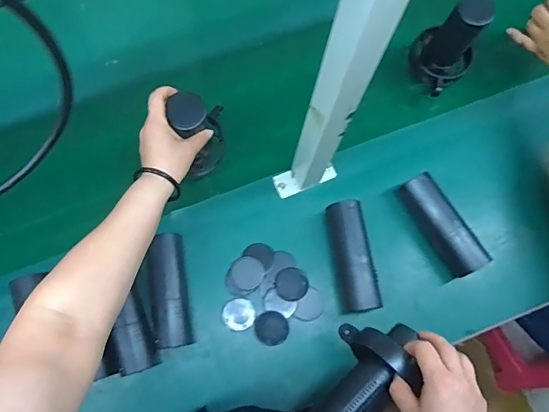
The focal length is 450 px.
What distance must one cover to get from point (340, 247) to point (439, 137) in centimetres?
27.5

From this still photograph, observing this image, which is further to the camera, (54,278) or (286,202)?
(286,202)

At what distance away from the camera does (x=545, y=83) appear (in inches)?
32.29

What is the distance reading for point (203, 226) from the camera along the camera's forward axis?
2.358 feet

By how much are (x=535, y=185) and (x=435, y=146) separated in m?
0.185

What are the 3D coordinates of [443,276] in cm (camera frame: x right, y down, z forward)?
(25.8, 10.9, 71.0)

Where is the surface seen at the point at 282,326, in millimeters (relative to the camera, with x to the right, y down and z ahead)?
(10, 179, 661)

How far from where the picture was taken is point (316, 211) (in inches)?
28.66

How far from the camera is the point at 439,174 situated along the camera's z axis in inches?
30.60

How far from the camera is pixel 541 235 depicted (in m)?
0.774

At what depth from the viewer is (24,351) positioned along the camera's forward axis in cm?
34.8

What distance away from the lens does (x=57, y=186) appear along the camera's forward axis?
797 millimetres

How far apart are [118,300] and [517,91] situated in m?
0.756

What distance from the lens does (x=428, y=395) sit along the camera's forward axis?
0.445m

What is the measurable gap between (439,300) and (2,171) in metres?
0.762

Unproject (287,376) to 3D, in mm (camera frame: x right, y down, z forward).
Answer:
(18, 246, 641)

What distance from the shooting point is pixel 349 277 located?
65.9cm

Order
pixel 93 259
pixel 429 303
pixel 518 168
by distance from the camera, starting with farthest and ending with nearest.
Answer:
pixel 518 168, pixel 429 303, pixel 93 259

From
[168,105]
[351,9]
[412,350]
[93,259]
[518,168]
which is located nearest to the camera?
[351,9]

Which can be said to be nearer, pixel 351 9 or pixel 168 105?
pixel 351 9

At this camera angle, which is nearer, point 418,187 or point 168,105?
point 168,105

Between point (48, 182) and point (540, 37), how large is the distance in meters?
0.844

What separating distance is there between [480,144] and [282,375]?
51.9cm
